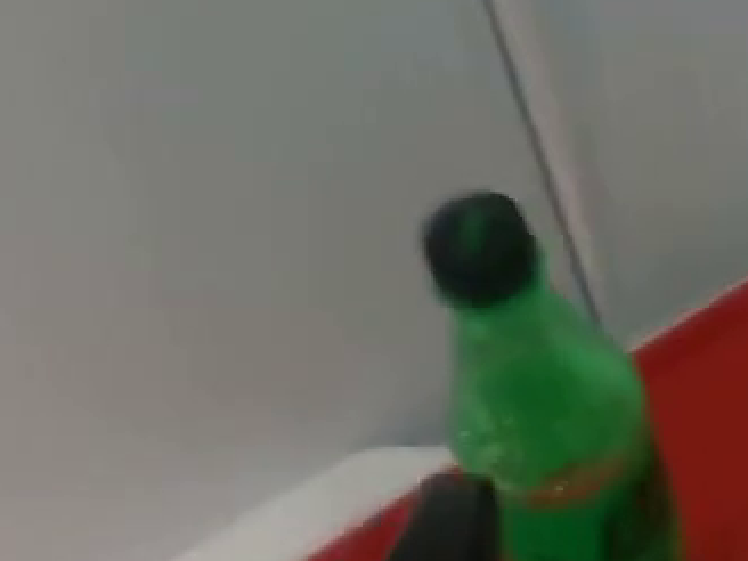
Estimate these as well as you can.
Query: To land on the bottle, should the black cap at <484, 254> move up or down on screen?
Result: down
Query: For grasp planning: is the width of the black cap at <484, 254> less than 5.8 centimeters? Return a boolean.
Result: true
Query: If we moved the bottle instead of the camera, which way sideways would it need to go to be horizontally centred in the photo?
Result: left
